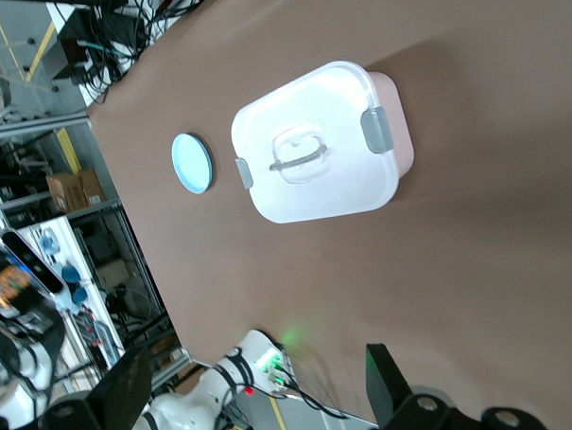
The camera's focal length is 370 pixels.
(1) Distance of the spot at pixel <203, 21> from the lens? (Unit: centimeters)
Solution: Maybe 90 centimeters.
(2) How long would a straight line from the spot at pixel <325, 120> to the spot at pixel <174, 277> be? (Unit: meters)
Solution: Around 1.15 meters.
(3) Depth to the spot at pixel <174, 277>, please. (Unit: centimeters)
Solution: Its depth is about 152 centimeters.
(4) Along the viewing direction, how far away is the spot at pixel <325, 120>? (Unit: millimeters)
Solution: I'd estimate 588 millimeters.
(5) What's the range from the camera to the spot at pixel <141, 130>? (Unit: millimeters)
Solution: Somewhere near 1282 millimeters.
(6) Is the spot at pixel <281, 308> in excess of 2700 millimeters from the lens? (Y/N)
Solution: N
